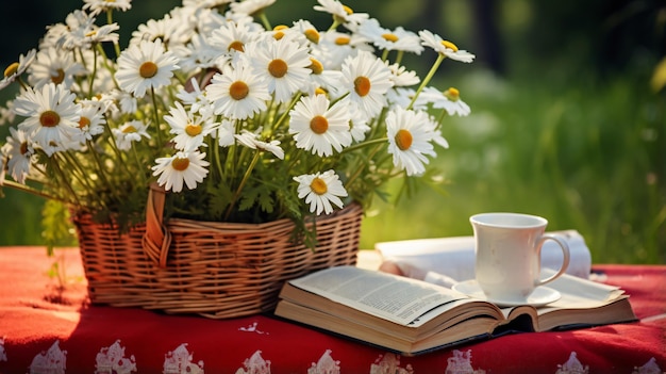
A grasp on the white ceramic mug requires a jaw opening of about 0.09 m.
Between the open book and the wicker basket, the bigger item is the open book.
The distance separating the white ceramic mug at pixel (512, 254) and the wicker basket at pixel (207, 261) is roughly 0.31 m.
